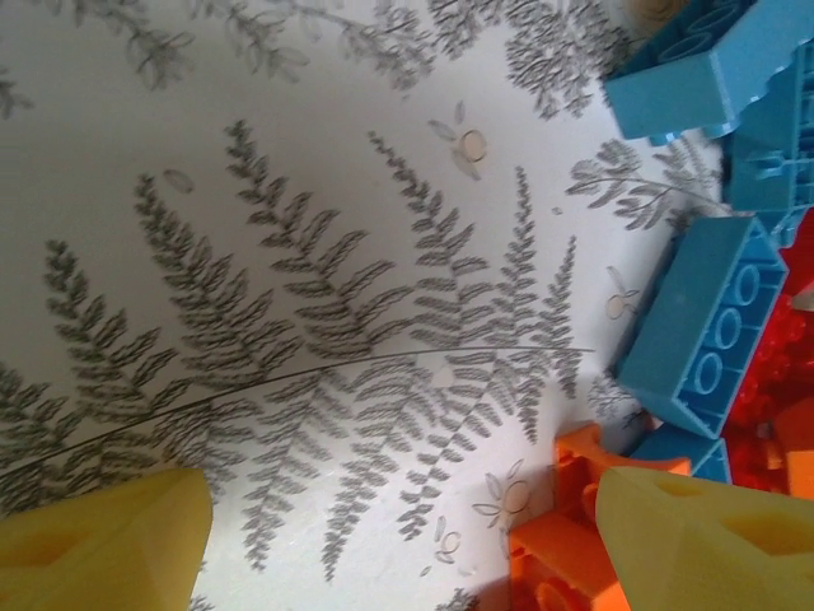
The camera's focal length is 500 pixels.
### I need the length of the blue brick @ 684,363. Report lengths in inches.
2.6 in.

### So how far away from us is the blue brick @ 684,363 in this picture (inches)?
5.6 in.

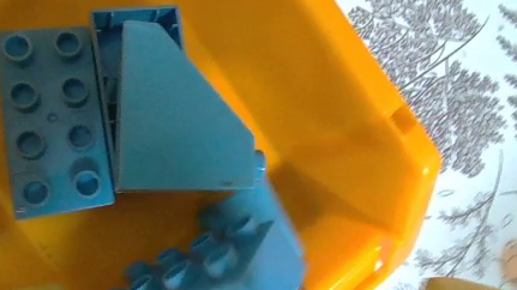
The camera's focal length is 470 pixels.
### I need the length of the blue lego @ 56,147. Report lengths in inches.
2.4 in.

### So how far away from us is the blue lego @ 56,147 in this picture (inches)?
6.1 in.

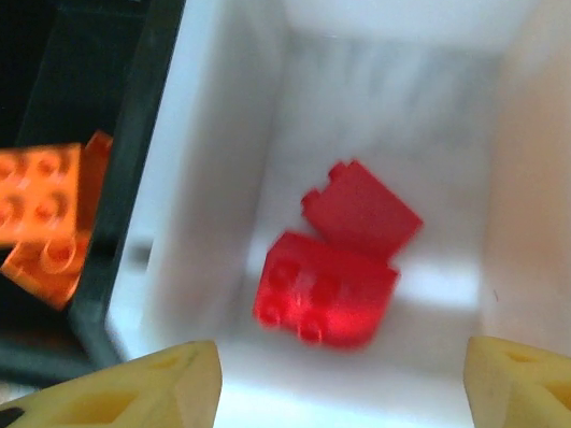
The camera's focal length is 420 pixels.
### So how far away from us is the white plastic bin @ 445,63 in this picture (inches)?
7.6 in.

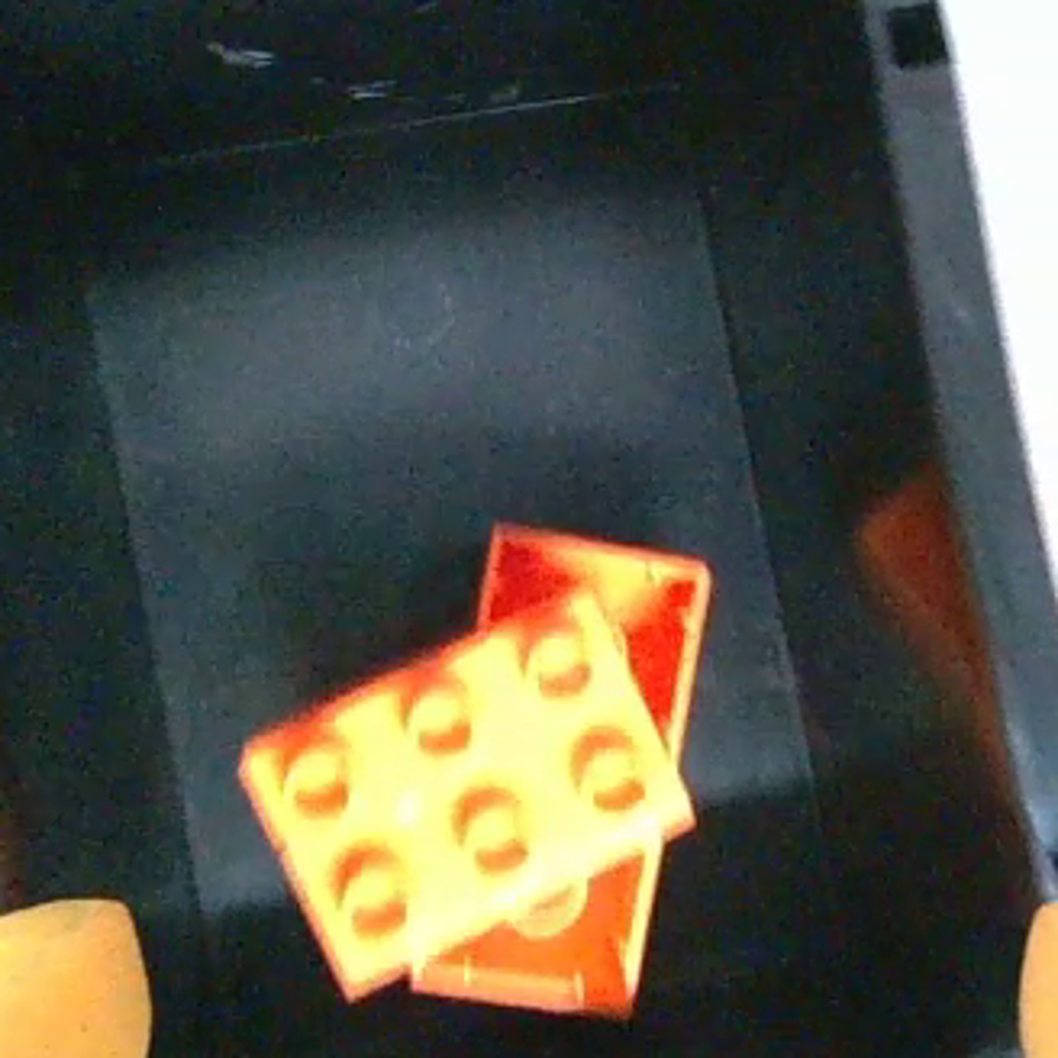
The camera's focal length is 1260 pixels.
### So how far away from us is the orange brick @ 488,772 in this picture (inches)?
6.1 in.

